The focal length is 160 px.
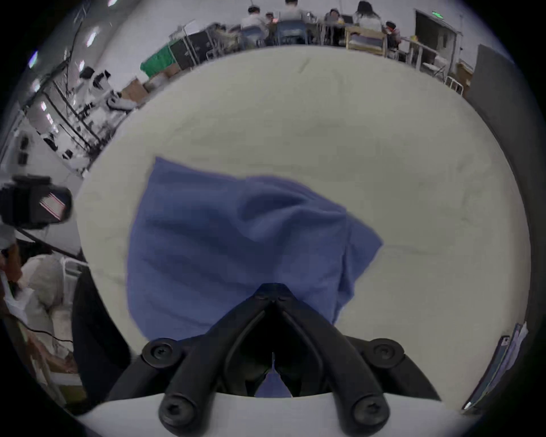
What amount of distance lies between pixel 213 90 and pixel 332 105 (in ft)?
1.20

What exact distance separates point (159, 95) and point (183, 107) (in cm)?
51.0

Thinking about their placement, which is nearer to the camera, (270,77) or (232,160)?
(232,160)

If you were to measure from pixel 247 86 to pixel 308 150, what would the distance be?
31.4 centimetres

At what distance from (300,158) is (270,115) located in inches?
4.68

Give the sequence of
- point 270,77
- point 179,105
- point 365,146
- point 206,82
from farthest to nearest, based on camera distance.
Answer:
point 206,82
point 179,105
point 270,77
point 365,146

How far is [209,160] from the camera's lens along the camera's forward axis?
0.22 meters

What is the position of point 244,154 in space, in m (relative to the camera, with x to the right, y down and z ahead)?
(-0.039, -0.090, 0.213)

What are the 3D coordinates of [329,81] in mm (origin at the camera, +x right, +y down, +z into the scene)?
(136, -330, 283)

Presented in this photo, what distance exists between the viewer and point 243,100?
28.9 centimetres

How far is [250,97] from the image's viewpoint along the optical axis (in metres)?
0.29

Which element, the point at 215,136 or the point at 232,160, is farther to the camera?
the point at 215,136

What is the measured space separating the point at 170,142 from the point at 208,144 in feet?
0.40

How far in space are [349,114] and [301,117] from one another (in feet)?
0.28

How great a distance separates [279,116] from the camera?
0.785 feet

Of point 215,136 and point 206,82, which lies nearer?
point 215,136

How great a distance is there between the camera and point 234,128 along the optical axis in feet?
0.80

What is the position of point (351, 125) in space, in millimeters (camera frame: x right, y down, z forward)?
(122, -146, 206)

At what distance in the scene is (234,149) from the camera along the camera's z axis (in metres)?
0.22

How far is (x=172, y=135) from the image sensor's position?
0.29 meters

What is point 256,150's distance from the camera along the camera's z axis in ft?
0.69

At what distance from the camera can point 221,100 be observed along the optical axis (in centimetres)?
31.5

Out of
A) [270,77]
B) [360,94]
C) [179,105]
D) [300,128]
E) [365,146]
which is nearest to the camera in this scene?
[365,146]
